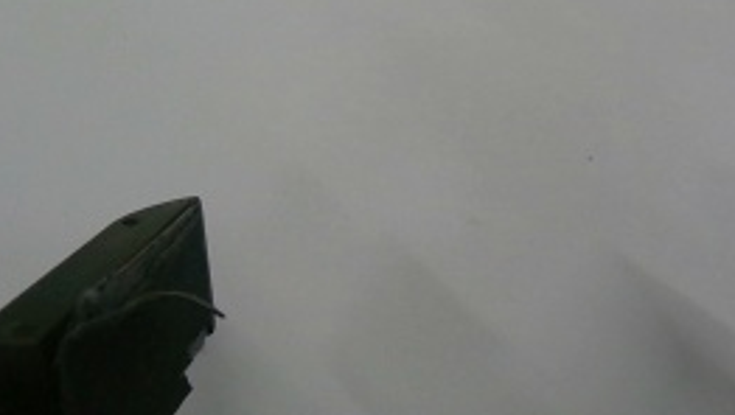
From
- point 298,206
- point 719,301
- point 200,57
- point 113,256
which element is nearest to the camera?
point 113,256

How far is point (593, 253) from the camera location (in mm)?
122

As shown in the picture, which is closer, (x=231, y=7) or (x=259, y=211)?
(x=259, y=211)

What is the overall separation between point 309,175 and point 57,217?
0.194 feet

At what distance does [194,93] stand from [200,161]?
0.066ft

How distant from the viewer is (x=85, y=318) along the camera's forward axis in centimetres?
6.6

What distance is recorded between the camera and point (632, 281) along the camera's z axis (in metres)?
0.118

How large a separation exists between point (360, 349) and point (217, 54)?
0.086 metres

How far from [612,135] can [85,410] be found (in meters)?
0.113

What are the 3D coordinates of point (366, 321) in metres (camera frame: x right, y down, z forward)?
(0.000, 0.023, 0.125)

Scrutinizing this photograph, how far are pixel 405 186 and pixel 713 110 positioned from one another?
2.85 inches

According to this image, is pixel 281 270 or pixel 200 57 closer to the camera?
pixel 281 270

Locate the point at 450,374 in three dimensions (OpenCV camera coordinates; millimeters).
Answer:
(16, 32, 117)

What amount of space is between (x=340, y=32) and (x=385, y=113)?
0.094 ft

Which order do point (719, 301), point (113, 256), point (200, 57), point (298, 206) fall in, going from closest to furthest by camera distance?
point (113, 256), point (719, 301), point (298, 206), point (200, 57)

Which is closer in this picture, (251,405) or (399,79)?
(251,405)

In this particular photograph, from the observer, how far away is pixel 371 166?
14.0cm

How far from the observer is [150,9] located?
0.172m

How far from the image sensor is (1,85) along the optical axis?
0.554 feet

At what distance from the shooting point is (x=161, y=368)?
8.0 cm

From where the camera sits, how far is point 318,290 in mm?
129

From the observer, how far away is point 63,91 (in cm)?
16.5

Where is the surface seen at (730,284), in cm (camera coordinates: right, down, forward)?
(7.2, 1.5, 11.4)
